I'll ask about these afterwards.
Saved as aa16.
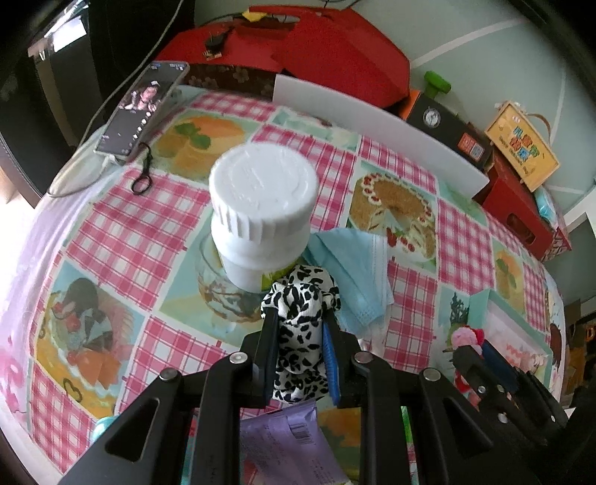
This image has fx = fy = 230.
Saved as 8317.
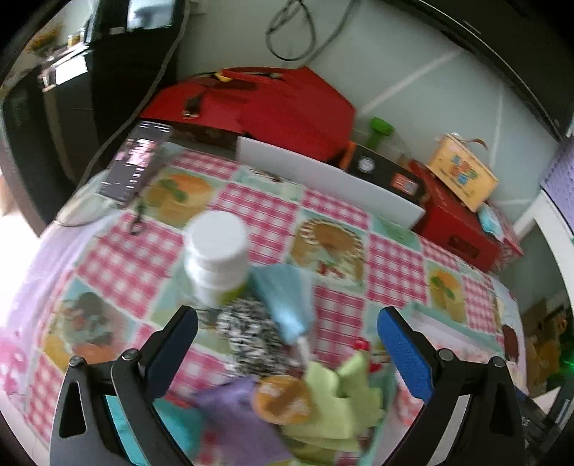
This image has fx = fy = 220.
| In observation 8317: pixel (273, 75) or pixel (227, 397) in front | pixel (227, 397) |
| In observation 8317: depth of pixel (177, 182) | 31.6 cm |
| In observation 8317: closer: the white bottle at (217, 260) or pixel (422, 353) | pixel (422, 353) |
